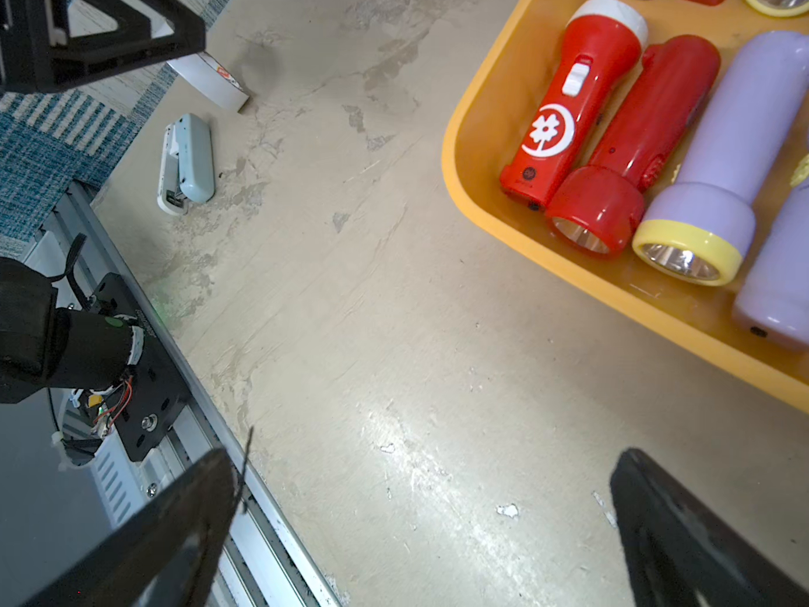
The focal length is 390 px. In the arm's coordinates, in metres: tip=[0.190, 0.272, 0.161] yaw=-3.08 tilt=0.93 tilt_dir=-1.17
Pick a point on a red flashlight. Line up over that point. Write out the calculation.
Red flashlight: pixel (596, 209)
Where the gripper would land: (533, 450)
Error right in the picture ≈ 0.051 m
Error up in the picture ≈ 0.113 m
Picture right, in the arm's axes = (cos(yaw), sin(yaw)) = (cos(-3.08), sin(-3.08)) = (-0.998, -0.062)
Picture up, in the arm's axes = (-sin(yaw), cos(yaw)) = (0.062, -0.998)
Move = error right × picture right + error up × picture up = 0.051 × (-0.998, -0.062) + 0.113 × (0.062, -0.998) = (-0.044, -0.116) m
New position = tip + move = (0.190, 0.272) + (-0.044, -0.116) = (0.146, 0.156) m
Length of the move = √((-0.044)² + (-0.116)²) = 0.124 m
Already lined up (within 0.02 m)? 0.124 ≥ 0.02, so no
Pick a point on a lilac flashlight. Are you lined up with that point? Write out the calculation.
Lilac flashlight: pixel (693, 236)
Where the gripper would land: (533, 450)
Error right in the picture ≈ 0.091 m
Error up in the picture ≈ 0.092 m
Picture right, in the arm's axes = (cos(yaw), sin(yaw)) = (cos(-3.08), sin(-3.08)) = (-0.998, -0.062)
Picture up, in the arm's axes = (-sin(yaw), cos(yaw)) = (0.062, -0.998)
Move = error right × picture right + error up × picture up = 0.091 × (-0.998, -0.062) + 0.092 × (0.062, -0.998) = (-0.085, -0.097) m
New position = tip + move = (0.190, 0.272) + (-0.085, -0.097) = (0.105, 0.175) m
Length of the move = √((-0.085)² + (-0.097)²) = 0.129 m
Lined up (within 0.02 m)? 0.129 ≥ 0.02, so no
